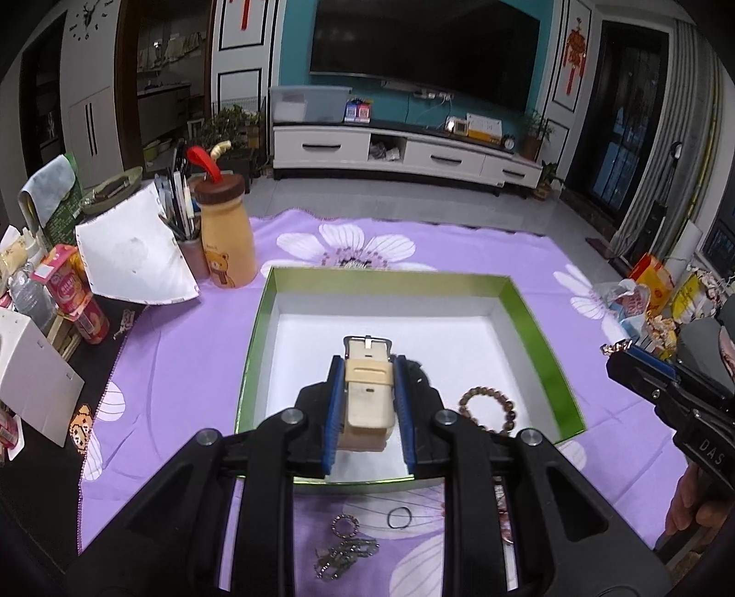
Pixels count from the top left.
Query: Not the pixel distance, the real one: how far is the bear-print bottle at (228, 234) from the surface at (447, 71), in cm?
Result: About 204 centimeters.
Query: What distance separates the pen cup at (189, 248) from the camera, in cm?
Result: About 31 centimeters.
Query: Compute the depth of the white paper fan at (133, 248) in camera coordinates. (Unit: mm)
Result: I'd estimate 278 millimeters.
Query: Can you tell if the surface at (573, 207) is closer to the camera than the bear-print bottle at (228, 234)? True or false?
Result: False
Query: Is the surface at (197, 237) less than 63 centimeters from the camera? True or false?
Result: True
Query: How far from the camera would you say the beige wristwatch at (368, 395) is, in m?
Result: I'd say 0.12 meters.
